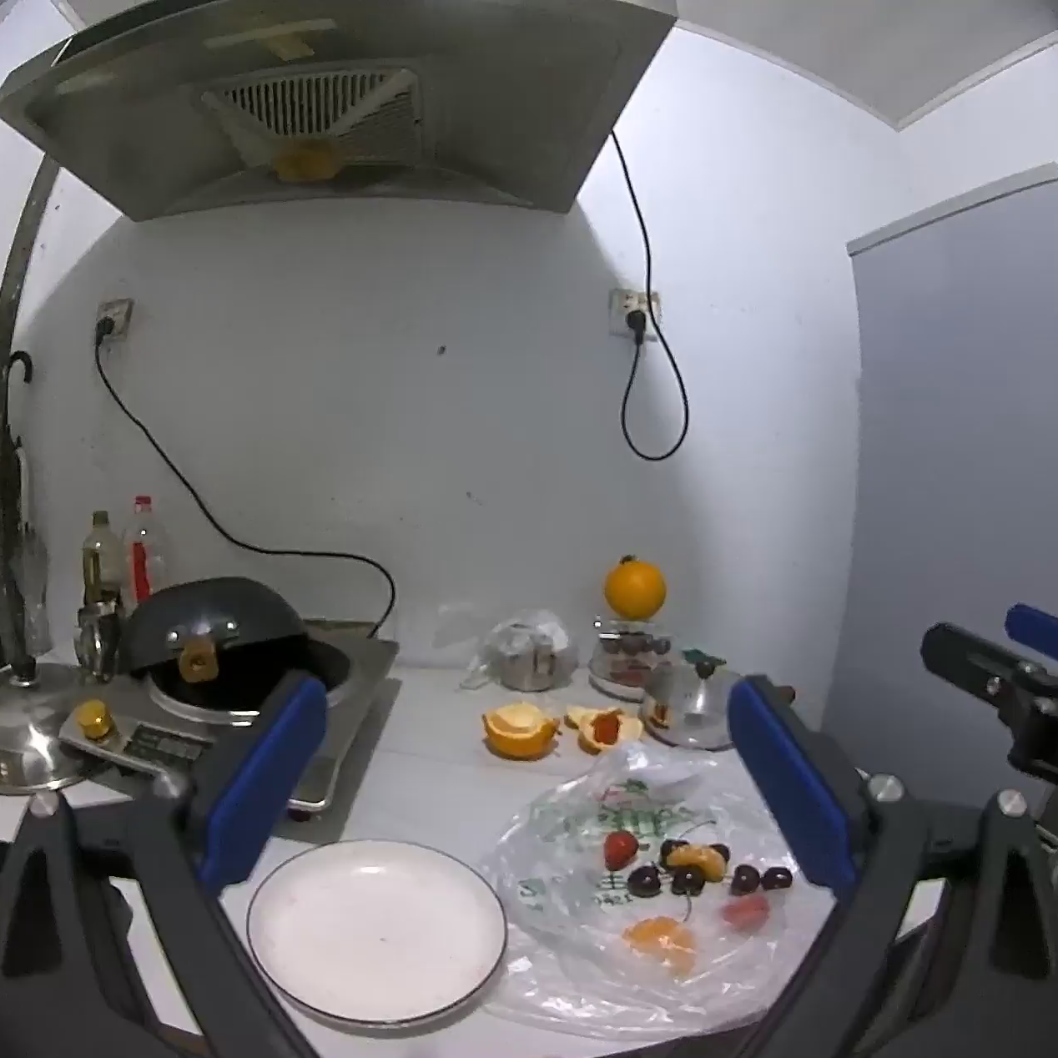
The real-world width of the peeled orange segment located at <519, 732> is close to 8.3 cm.
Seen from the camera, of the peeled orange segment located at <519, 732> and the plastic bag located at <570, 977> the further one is the peeled orange segment.
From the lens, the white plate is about 27.9 cm away.
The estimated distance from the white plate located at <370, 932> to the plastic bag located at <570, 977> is 14.6 cm.
